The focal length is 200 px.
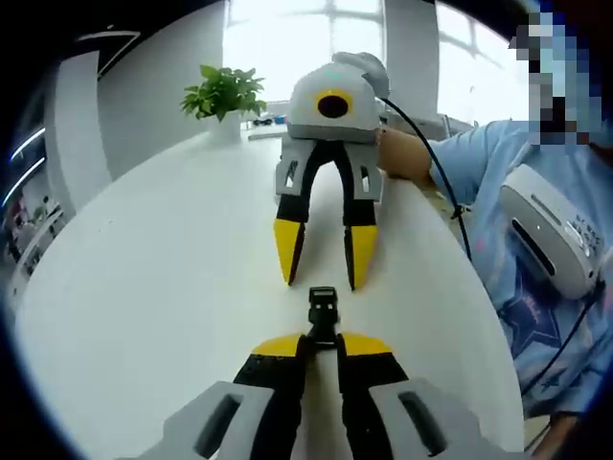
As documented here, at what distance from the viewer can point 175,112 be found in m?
1.609

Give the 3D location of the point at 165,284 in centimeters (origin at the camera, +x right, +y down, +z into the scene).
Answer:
(-15.5, 4.5, 16.4)

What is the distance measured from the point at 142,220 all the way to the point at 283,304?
31.4 centimetres

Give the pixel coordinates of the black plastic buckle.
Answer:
(323,309)

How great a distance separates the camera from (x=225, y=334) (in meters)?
0.131

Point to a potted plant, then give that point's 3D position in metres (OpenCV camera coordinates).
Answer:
[225, 91], at (-0.345, -0.570, 0.562)

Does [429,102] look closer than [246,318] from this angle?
No

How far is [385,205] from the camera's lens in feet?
0.889

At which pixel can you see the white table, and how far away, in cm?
[144, 287], 15.7 cm

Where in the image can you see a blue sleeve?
(498, 163)

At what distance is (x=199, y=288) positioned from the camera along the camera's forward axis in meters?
0.163

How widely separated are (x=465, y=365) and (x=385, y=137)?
32.6 cm

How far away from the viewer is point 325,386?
0.104m

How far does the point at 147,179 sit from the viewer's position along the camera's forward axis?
17.62 inches

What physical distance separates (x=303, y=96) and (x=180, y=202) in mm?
292

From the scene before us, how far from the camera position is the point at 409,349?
12.0 centimetres

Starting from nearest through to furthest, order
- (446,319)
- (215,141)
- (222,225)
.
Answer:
(446,319)
(222,225)
(215,141)

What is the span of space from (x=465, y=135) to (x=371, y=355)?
0.369m

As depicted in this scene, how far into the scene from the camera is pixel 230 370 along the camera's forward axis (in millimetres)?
110

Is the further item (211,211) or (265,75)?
(265,75)

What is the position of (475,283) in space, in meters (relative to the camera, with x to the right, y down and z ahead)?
(0.165, 0.044, 0.159)
